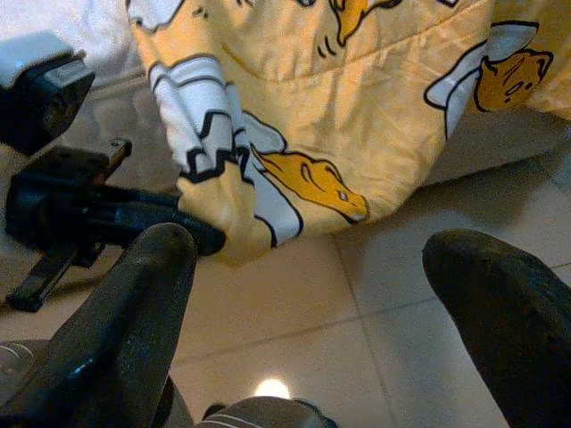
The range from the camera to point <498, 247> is 0.078 meters.
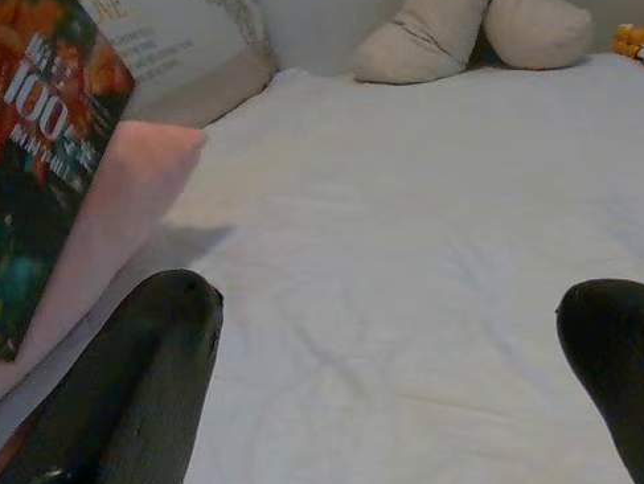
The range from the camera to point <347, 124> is 0.856 meters.
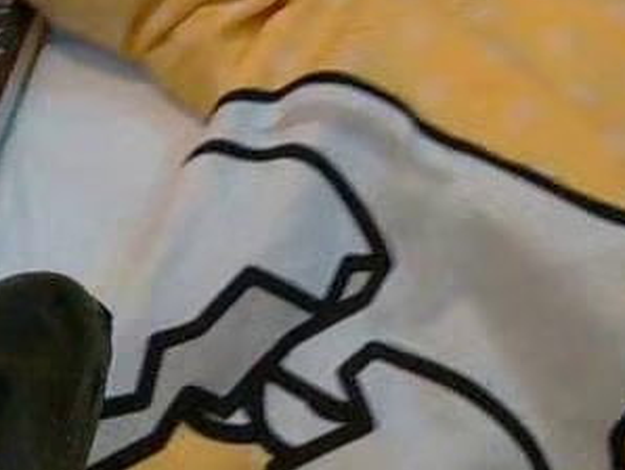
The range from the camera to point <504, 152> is 0.272 meters.
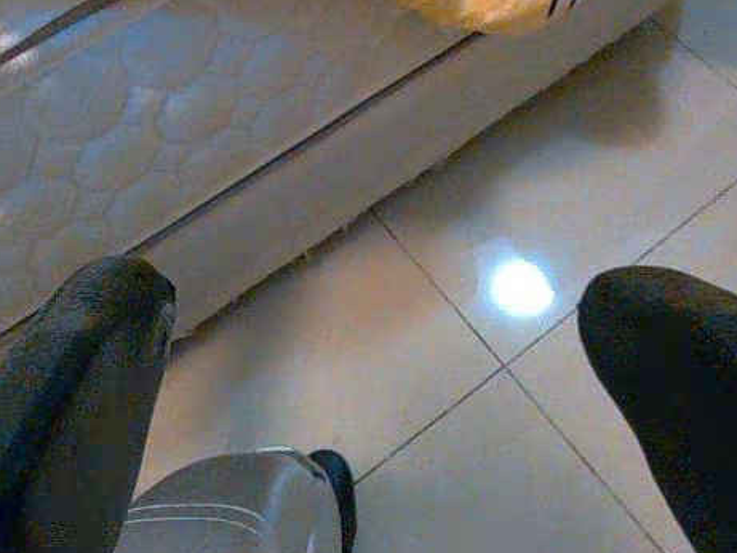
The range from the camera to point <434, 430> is 0.746 meters.
